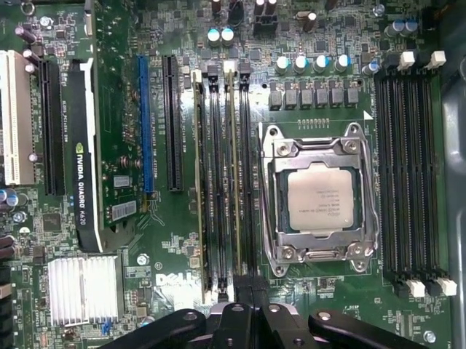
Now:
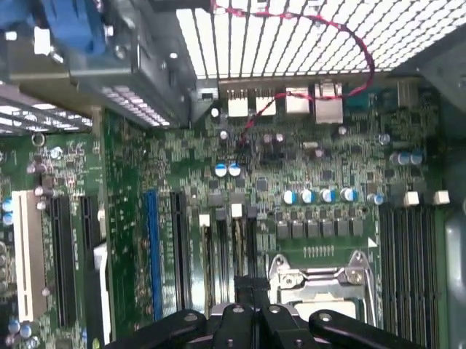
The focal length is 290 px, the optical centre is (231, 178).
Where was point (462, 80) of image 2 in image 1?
out of view
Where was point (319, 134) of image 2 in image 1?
[312, 6]
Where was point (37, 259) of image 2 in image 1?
[25, 122]
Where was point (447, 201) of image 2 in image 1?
[443, 60]
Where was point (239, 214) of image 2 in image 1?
[232, 70]
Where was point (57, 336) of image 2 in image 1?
[45, 211]
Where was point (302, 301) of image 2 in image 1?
[297, 170]
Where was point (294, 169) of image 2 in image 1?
[288, 40]
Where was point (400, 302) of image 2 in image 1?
[397, 174]
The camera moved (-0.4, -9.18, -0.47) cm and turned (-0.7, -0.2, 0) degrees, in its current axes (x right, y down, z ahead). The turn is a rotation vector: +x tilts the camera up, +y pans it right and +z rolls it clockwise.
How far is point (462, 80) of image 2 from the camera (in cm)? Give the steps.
Match in image 1: out of view, so can't triangulate
Estimated depth ≈ 13.5 cm
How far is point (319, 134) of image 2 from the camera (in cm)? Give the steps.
Match in image 1: (312, 6)
Lens distortion: small
With the camera's turn undone = (312, 6) rotated by (0.7, 0.2, 0) degrees = (314, 1)
Disparity in y = 1 - 134 = -133 px
Pixels from centre = 1 - 178 = -177 px
Depth = (focal length * move down - pixels from centre * move ahead) / disparity = (290 * (-9.18) - (-177) * (-0.47)) / (-133) = (-2662.2 - 83.19) / (-133) = -2745.39 / (-133) = 20.6 cm
